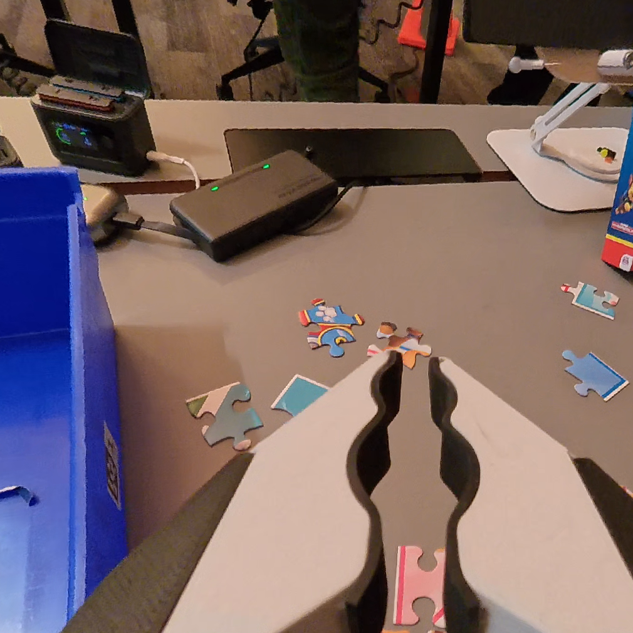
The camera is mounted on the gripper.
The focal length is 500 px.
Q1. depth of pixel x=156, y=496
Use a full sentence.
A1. The camera is separated from pixel x=156, y=496 by 28.7 cm.

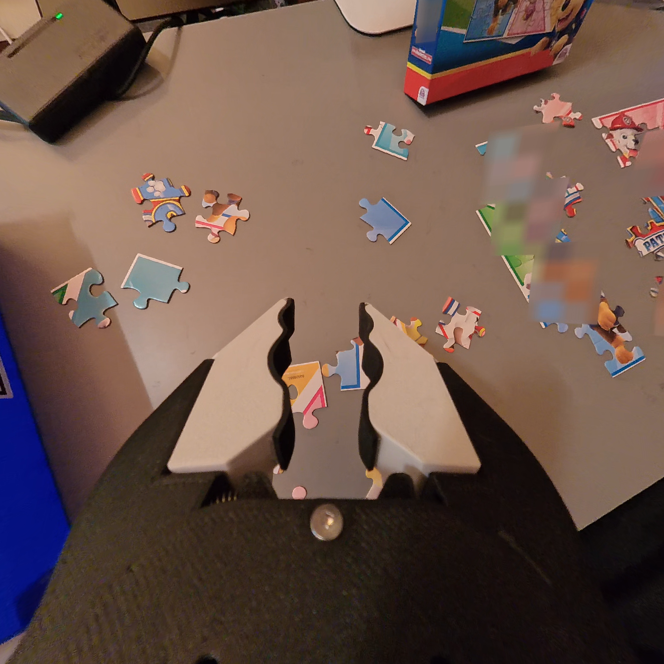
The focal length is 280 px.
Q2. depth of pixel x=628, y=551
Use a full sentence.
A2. The camera is separated from pixel x=628, y=551 by 24.9 cm.

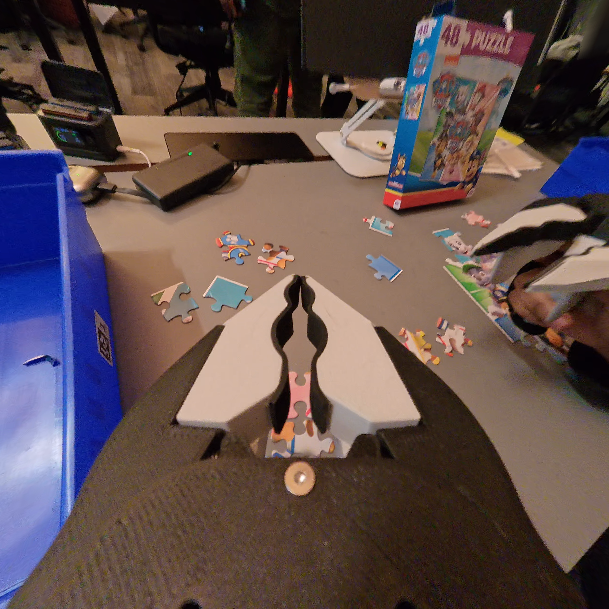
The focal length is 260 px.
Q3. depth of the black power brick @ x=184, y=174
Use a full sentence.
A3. The camera is separated from the black power brick @ x=184, y=174 by 34.9 cm.

